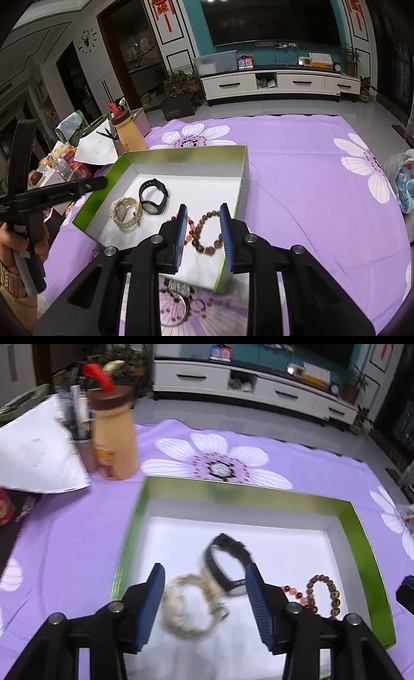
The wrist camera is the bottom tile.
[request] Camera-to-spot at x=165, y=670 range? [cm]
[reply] 15.5 cm or so.
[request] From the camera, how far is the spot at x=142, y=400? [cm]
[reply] The camera is 155.0 cm from the spot at x=142, y=400.
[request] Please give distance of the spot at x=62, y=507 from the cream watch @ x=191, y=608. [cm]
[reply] Somewhere around 23.4 cm.
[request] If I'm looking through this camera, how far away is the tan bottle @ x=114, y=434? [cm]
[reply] About 25.6 cm from the camera.
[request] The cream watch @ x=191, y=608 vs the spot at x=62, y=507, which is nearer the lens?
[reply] I'd say the cream watch @ x=191, y=608.
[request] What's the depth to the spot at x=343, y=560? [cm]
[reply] Close to 24.6 cm.
